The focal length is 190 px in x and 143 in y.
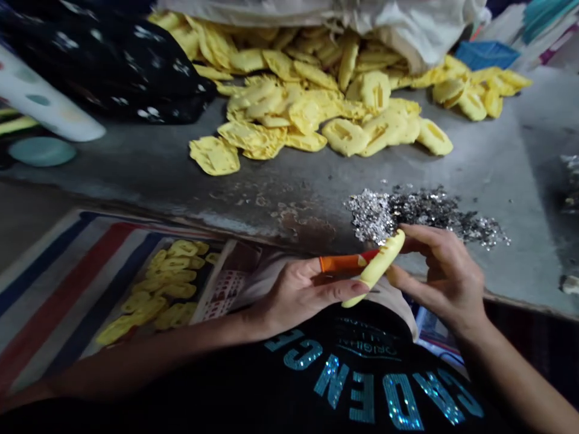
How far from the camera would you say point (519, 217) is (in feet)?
0.96

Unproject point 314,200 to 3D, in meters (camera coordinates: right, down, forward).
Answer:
(0.046, -0.037, 0.337)

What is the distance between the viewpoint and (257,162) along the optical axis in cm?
38.4

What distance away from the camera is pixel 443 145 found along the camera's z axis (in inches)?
14.15

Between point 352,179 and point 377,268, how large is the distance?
255mm

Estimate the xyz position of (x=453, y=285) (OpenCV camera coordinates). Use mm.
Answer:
(145, 81, 148)

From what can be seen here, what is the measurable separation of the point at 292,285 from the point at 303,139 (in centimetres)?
35.4

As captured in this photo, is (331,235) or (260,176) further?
(260,176)

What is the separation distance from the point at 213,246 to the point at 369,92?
97.3 cm

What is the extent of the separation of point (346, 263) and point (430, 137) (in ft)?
1.34

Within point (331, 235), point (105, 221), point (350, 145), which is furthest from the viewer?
point (105, 221)

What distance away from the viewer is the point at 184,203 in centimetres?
35.6

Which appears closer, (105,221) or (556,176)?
(556,176)

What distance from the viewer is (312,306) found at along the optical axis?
0.583ft

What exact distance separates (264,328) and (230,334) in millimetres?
34

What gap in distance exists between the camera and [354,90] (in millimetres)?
448

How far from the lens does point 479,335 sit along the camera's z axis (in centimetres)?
15.2

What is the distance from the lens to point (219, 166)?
0.38m

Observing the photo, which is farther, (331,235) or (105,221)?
(105,221)

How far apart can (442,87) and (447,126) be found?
166 mm

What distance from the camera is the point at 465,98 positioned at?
0.41 metres

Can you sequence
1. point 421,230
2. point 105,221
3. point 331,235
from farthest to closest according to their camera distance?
point 105,221 → point 331,235 → point 421,230

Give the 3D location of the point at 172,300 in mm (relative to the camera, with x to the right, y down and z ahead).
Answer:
(-473, 463, 953)
